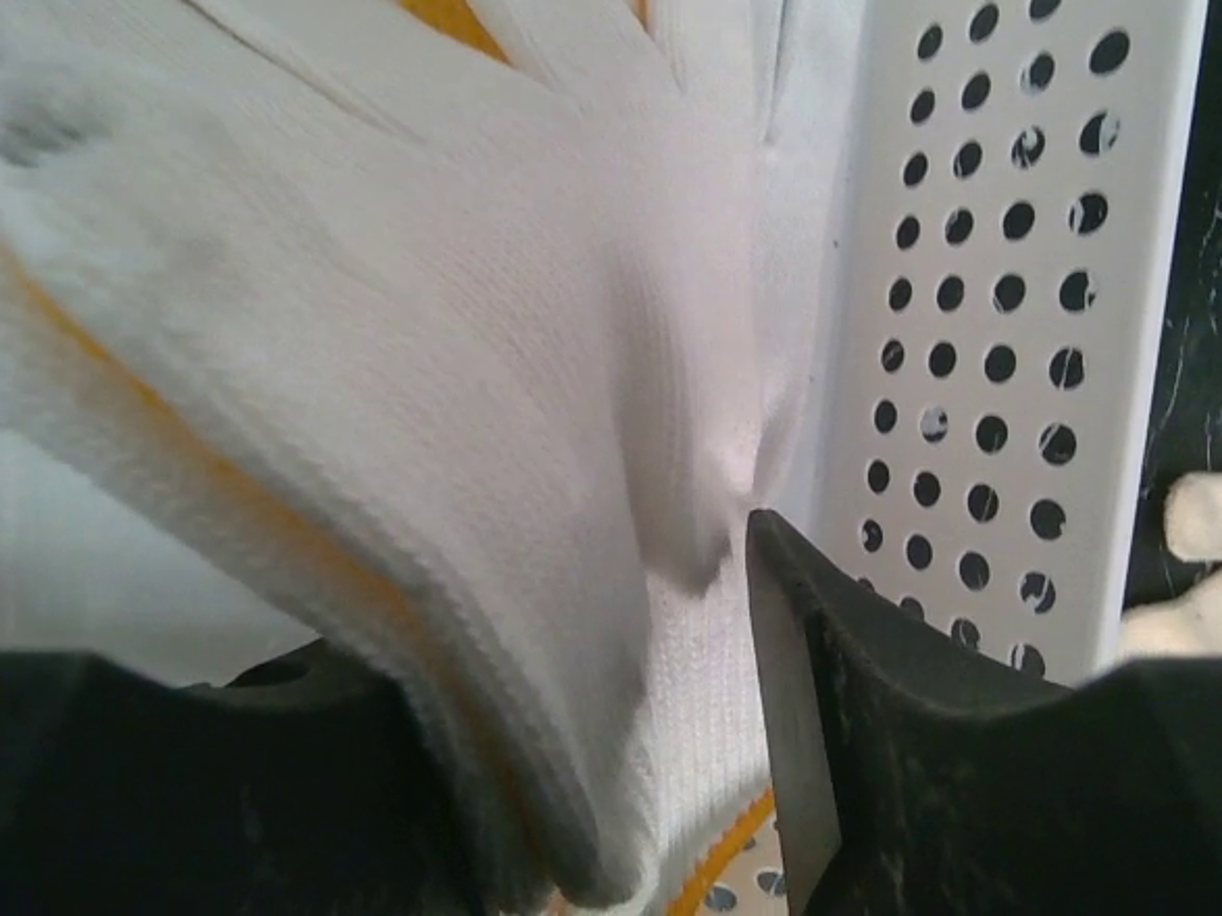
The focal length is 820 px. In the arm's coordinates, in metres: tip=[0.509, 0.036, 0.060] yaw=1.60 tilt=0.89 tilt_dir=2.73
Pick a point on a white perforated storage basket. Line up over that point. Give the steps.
White perforated storage basket: pixel (973, 456)
Spot straight below the gripper: (646, 526)
Offset right in the picture: about 0.077 m
Offset up in the picture: about 0.008 m
Picture right, in the arm's axes = (cos(yaw), sin(yaw)) = (cos(1.60), sin(1.60)) = (-0.029, 1.000)
Picture up, in the arm's axes = (-sin(yaw), cos(yaw)) = (-1.000, -0.029)
Move = offset right * picture right + offset up * picture up = 0.077 * (-0.029, 1.000) + 0.008 * (-1.000, -0.029) = (-0.010, 0.077) m
Target = tip + move = (0.509, 0.036) + (-0.010, 0.077) = (0.499, 0.113) m
Distance to move = sqrt((-0.010)^2 + 0.077^2) = 0.078 m
Already lined up (within 0.02 m)? 0.078 >= 0.02, so no
